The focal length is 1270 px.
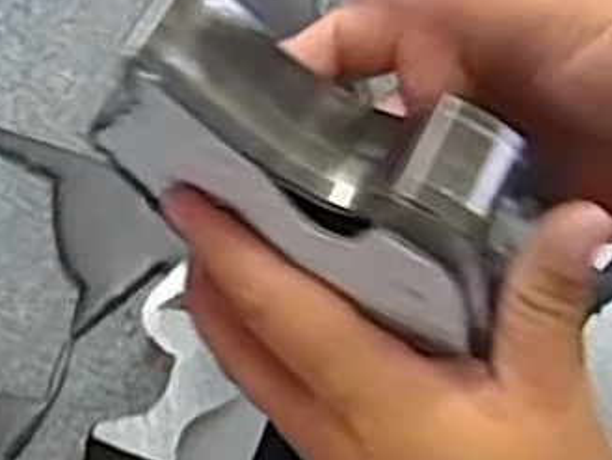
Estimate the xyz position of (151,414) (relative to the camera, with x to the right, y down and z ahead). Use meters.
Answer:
(-0.054, 0.064, 0.441)

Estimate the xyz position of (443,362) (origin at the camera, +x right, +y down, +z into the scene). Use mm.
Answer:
(35, 33, 320)

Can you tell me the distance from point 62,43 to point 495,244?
0.265 m

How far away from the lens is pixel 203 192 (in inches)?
13.43

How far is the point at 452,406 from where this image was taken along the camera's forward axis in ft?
1.018

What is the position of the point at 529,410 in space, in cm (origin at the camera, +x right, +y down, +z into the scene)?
(5.4, 4.4, 31.1)

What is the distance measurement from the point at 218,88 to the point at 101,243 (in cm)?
18.0

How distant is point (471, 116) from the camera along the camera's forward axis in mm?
304

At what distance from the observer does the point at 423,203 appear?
295mm

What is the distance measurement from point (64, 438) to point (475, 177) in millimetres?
210

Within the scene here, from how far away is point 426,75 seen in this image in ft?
1.135

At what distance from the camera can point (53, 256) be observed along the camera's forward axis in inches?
18.70

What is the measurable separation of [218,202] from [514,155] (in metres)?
0.081

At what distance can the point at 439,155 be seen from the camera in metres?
0.299

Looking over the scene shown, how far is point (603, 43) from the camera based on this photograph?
0.307 metres

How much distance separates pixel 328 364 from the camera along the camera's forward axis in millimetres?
317
